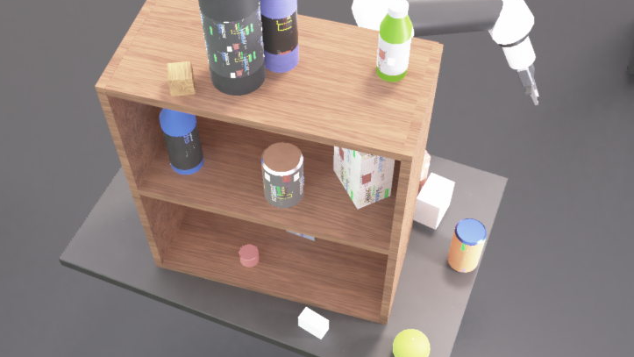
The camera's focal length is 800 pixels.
Question: What distance separates the block near 181,78 from the can near 466,245? A rough figure will do.
Answer: 71 cm

Question: what is distance of the bottle near 394,41 to the camera
A rough figure will do.
Answer: 120 cm

Question: Distance of the block near 181,78 from the lens? A rough figure will do.
Answer: 123 cm

Question: Going by depth from the camera, is the surface at 10,238 the nearer one relative to the can near 466,245? Return a boolean.
Answer: False

